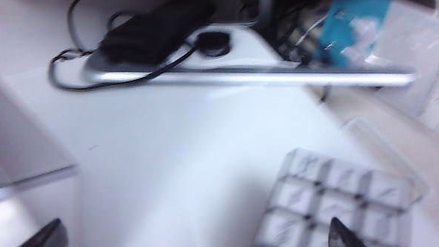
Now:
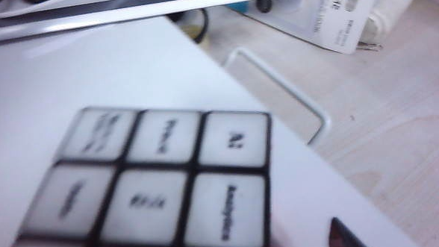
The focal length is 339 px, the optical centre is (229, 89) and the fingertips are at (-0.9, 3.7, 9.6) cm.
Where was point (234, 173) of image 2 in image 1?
[389, 208]
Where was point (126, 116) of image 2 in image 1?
[321, 160]
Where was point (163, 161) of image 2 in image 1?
[347, 191]
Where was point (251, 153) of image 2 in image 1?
[399, 199]
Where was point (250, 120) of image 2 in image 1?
[399, 180]
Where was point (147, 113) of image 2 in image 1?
[335, 162]
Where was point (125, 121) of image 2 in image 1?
[320, 162]
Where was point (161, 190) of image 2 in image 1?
[347, 205]
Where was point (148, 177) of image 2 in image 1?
[339, 197]
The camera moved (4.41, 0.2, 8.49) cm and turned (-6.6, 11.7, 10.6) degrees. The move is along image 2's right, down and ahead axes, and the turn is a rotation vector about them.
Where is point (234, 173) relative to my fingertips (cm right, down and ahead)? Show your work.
In image 1: (389, 208)
Lens distortion: small
With the camera's turn undone = (389, 208) rotated by (6.6, -11.7, -10.6) degrees = (321, 137)
Parallax in x = 321 - 234 = 87 px
Pixels from centre = 321 - 229 = 92 px
Depth = (focal length * move right - pixels from centre * move ahead) / parallax = (339 * 4.41 - 92 * 8.49) / 87 = (1494.99 - 781.08) / 87 = 713.91 / 87 = 8.2 cm
Right of the camera = (x - centre x) * depth / focal length = (234 - 229) * 8.2 / 339 = 0.1 cm
Down from the camera = (y - centre y) * depth / focal length = (173 - 89) * 8.2 / 339 = 2.0 cm
Offset = (right, down, depth) - fingertips = (0.1, 2.0, 8.2) - (-0.9, 3.7, 9.6) = (1.0, -1.7, -1.4) cm
Is that point where the fingertips would close? no
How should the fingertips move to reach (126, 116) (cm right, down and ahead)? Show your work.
In image 1: (321, 160)
Lens distortion: small
With the camera's turn undone = (321, 160) rotated by (6.6, -11.7, -10.6) degrees = (256, 107)
Parallax in x = 256 - 126 = 130 px
Pixels from centre = 256 - 229 = 27 px
Depth = (focal length * move right - pixels from centre * move ahead) / parallax = (339 * 4.41 - 27 * 8.49) / 130 = (1494.99 - 229.23) / 130 = 1265.76 / 130 = 9.7 cm
Right of the camera = (x - centre x) * depth / focal length = (126 - 229) * 9.7 / 339 = -2.9 cm
Down from the camera = (y - centre y) * depth / focal length = (116 - 89) * 9.7 / 339 = 0.8 cm
Offset = (right, down, depth) - fingertips = (-2.9, 0.8, 9.7) - (-0.9, 3.7, 9.6) = (-2.0, -2.9, 0.1) cm
Is that point where the fingertips would close? no
